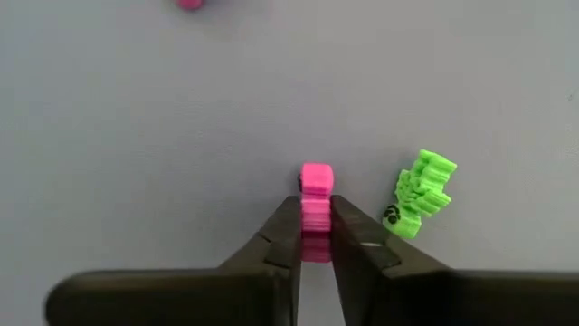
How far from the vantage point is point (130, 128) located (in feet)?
0.349

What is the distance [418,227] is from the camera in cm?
11.3

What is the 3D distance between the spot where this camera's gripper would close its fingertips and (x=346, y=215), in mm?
23

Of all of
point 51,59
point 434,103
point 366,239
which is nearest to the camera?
point 366,239

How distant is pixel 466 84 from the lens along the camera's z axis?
12.5 centimetres

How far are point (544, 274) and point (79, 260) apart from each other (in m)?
0.129

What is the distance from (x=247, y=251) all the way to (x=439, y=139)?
0.321 feet

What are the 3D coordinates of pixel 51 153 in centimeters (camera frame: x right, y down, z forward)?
(-8.3, -0.3, 10.3)

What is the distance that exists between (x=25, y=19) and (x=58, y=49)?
0.014 m

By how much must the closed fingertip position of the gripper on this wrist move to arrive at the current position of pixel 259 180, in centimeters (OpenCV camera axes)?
(-2.2, -1.2, 0.4)

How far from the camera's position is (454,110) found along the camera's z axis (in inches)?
4.92

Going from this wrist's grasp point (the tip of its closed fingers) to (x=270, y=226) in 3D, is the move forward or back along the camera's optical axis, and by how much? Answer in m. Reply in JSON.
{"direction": "back", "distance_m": 0.030}

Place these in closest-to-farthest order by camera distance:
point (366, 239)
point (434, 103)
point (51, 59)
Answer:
point (366, 239) < point (51, 59) < point (434, 103)

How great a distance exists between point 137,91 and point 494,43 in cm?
14.7

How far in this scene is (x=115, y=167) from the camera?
0.106 meters

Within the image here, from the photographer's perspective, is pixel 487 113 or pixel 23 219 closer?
pixel 23 219

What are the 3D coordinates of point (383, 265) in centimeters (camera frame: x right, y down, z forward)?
(2.0, 2.1, 6.1)

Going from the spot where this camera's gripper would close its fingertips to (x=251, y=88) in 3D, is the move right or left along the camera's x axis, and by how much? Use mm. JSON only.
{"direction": "left", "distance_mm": 25}

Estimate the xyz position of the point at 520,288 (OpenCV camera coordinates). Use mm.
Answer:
(28, 15, 36)

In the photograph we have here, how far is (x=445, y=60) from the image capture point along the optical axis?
12.4 centimetres

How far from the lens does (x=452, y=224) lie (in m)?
0.126

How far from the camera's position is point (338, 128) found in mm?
118

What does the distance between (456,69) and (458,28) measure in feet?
0.056

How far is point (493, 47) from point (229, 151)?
121 millimetres

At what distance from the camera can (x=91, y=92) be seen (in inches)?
4.10

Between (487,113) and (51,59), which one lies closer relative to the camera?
(51,59)
